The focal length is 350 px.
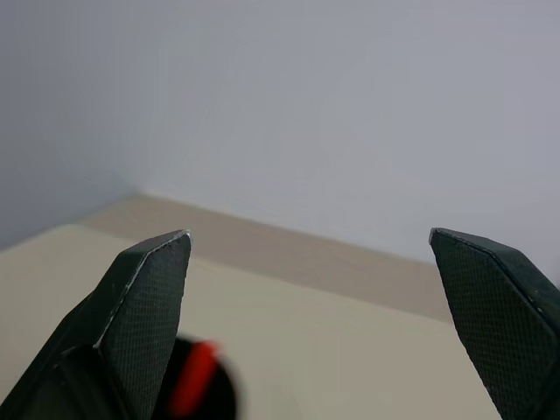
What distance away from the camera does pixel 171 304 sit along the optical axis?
0.277ft

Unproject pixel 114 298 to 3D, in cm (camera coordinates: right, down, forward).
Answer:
(-3.0, 1.6, 6.2)

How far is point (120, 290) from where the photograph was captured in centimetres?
6.4

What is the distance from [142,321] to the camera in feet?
0.223

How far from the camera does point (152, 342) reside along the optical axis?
72mm

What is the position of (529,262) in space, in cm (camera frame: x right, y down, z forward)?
(5.1, 1.0, 7.0)

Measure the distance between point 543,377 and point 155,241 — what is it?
0.277ft

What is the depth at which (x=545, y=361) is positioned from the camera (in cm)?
5.9

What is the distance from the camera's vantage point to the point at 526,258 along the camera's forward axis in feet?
0.233

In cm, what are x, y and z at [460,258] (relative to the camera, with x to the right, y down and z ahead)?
(4.4, 1.2, 8.4)

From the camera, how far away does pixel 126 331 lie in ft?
0.204

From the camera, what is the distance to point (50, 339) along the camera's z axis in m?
0.059

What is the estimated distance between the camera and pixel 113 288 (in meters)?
0.065

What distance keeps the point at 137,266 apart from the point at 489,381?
78mm
